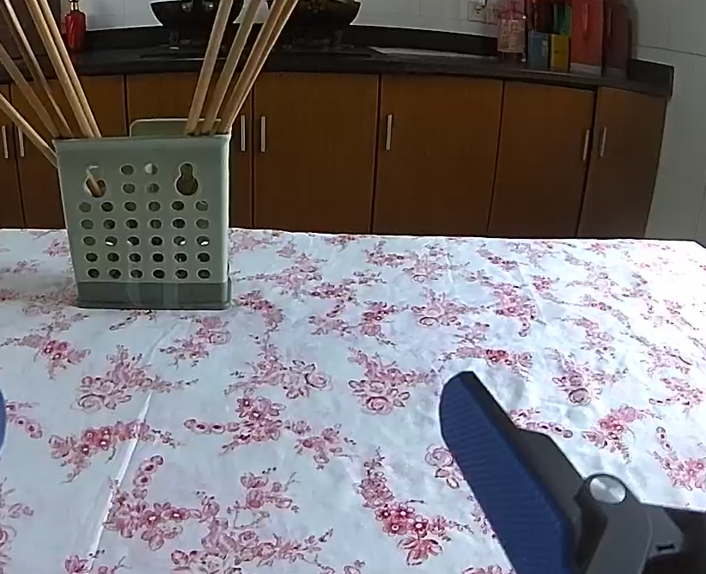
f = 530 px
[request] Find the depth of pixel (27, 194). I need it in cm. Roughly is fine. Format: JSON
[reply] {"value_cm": 144}
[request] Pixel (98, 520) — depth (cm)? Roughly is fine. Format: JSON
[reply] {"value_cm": 22}
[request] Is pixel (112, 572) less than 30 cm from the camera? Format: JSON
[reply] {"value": true}
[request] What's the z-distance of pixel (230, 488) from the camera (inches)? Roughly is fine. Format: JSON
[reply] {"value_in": 10}
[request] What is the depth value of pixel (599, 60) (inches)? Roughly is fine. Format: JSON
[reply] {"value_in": 70}
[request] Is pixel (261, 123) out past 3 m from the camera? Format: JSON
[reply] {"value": false}
